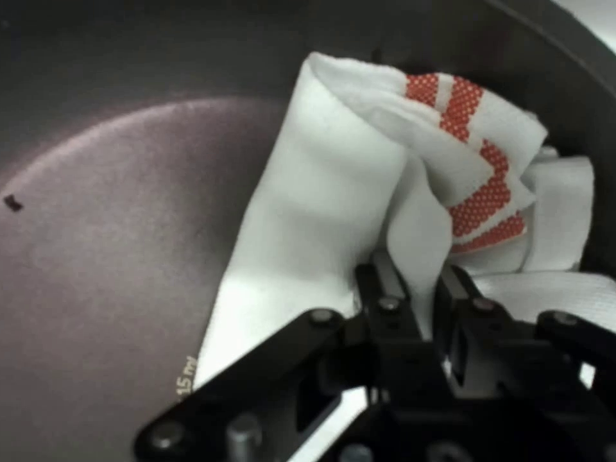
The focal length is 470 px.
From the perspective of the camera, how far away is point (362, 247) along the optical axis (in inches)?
6.24

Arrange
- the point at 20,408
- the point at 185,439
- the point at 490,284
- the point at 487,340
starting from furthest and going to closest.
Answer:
the point at 20,408
the point at 490,284
the point at 487,340
the point at 185,439

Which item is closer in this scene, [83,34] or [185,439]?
[185,439]

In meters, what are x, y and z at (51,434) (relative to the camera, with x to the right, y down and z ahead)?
(-0.108, 0.086, 0.200)

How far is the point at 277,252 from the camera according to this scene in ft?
0.528

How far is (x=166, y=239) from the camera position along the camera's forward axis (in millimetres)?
180

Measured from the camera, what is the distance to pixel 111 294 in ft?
0.604

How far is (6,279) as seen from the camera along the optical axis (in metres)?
0.181

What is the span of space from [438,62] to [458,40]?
0.034ft

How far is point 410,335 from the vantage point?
0.114 m

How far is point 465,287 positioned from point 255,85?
10.1 centimetres

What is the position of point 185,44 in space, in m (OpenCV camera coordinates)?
(-0.041, -0.063, 0.160)

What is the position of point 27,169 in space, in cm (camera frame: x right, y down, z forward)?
(-10.1, -2.2, 17.3)

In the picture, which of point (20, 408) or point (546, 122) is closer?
point (546, 122)

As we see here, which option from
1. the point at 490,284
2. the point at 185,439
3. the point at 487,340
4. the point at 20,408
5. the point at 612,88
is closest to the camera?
the point at 185,439

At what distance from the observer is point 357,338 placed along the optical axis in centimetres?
12.1

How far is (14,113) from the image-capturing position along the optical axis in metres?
0.163

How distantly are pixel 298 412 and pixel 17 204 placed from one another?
5.34 inches

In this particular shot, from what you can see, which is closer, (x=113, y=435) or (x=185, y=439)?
(x=185, y=439)

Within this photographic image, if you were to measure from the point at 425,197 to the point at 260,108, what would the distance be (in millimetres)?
70

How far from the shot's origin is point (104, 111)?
0.170m

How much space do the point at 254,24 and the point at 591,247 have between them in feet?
0.461

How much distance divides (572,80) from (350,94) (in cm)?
6.7
